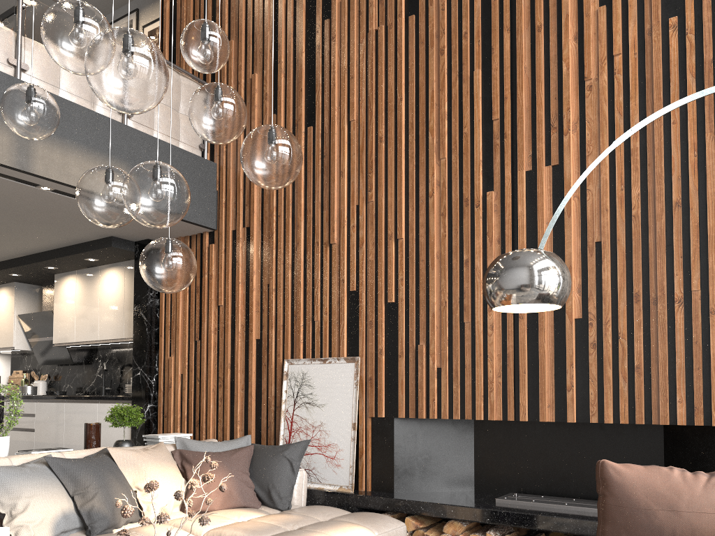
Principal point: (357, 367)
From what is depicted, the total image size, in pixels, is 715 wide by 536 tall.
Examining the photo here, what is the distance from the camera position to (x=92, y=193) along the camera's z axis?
2287 millimetres

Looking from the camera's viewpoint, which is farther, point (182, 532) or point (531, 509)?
point (531, 509)

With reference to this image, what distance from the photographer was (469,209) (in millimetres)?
4140

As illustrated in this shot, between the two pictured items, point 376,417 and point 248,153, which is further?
point 376,417

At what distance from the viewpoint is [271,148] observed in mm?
2233

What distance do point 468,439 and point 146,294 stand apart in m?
3.31

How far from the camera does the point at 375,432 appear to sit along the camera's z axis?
4.52m

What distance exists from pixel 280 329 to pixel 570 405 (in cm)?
239

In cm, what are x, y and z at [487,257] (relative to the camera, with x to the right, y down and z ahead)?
(86, -73, 404)

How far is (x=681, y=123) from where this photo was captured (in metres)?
3.46

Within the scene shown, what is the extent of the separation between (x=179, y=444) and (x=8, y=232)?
9.32 ft

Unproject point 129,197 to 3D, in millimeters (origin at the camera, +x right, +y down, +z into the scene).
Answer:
(-800, -595, 2144)

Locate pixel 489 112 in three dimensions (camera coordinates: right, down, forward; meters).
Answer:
(0.89, -1.71, 4.10)

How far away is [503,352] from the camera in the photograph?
3984mm

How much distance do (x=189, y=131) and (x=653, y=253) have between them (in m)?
3.93

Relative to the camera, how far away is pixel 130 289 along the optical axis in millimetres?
6250

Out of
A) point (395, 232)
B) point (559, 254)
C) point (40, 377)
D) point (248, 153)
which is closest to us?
point (248, 153)

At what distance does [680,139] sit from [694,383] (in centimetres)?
138

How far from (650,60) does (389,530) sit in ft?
10.5

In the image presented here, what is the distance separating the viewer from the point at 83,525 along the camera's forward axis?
3.48m

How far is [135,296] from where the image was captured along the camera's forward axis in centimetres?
587

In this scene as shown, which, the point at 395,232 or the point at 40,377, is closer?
the point at 395,232

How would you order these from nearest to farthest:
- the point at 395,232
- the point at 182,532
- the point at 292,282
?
the point at 182,532
the point at 395,232
the point at 292,282
